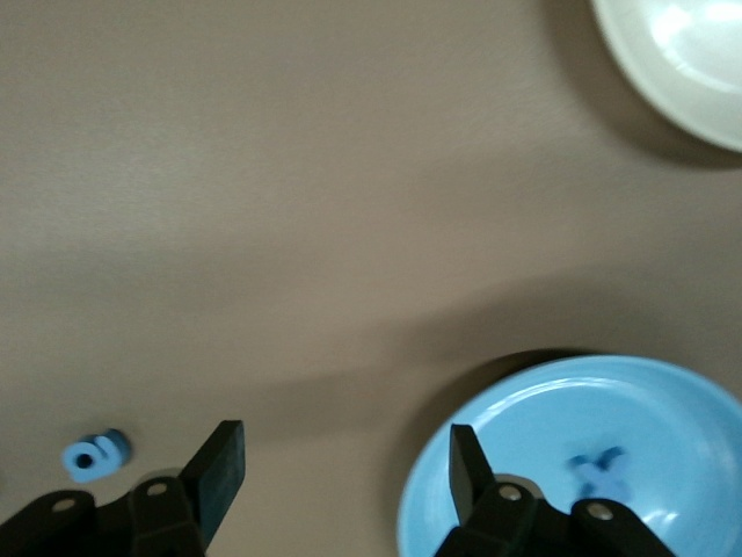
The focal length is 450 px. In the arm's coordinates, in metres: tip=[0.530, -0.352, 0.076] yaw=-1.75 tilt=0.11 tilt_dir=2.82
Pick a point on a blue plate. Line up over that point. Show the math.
Blue plate: pixel (581, 406)
Going straight down, the gripper lands at: (358, 367)
Gap right in the image ≈ 0.121 m
Gap up in the image ≈ -0.022 m
Image right, in the arm's axes = (cos(yaw), sin(yaw)) = (cos(-1.75), sin(-1.75)) = (-0.178, -0.984)
Image up, in the arm's axes = (-sin(yaw), cos(yaw)) = (0.984, -0.178)
Move = gap right · image right + gap up · image up = 0.121 · (-0.178, -0.984) + (-0.022) · (0.984, -0.178) = (-0.043, -0.115) m
Goal = tip + move = (0.530, -0.352) + (-0.043, -0.115) = (0.487, -0.467) m
Distance to move = √((-0.043)² + (-0.115)²) = 0.123 m
Lined up before moving (within 0.02 m)? 0.123 ≥ 0.02, so no
